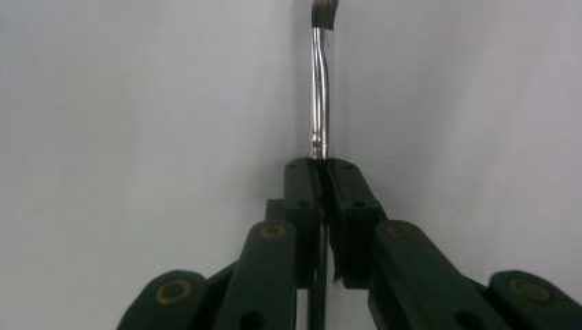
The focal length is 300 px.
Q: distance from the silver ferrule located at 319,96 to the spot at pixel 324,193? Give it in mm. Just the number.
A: 32
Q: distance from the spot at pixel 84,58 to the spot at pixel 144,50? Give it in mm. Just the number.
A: 19
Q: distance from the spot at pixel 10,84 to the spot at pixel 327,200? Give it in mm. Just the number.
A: 105
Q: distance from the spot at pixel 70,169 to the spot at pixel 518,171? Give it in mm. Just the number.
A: 158
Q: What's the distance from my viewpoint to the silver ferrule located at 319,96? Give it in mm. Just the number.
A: 98
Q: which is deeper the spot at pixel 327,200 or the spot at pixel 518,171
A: spot at pixel 518,171
